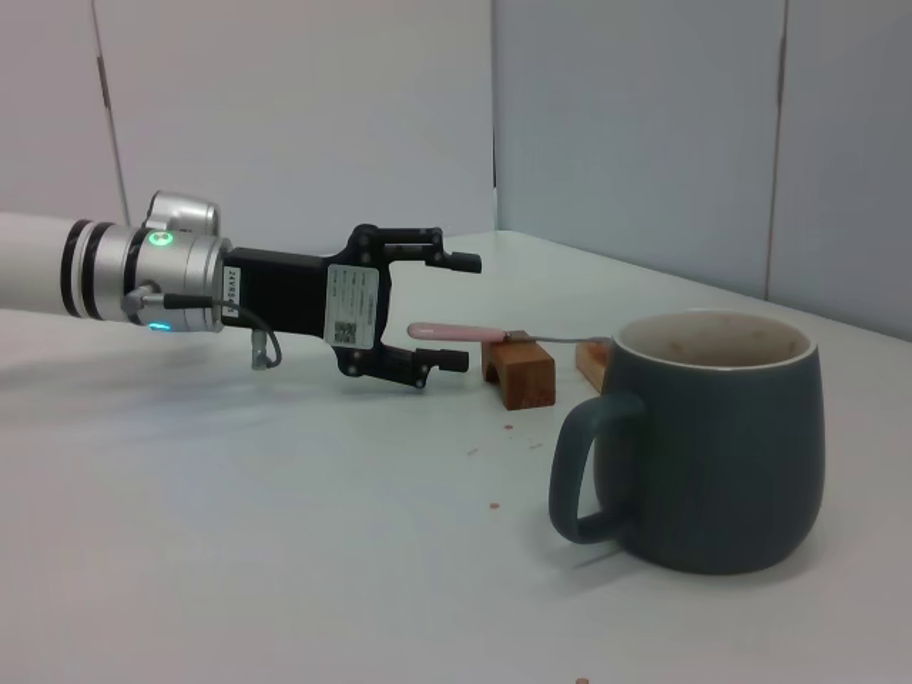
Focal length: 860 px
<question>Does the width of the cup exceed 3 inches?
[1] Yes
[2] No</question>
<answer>[1]</answer>
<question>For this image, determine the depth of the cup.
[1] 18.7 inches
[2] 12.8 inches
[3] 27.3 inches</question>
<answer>[2]</answer>
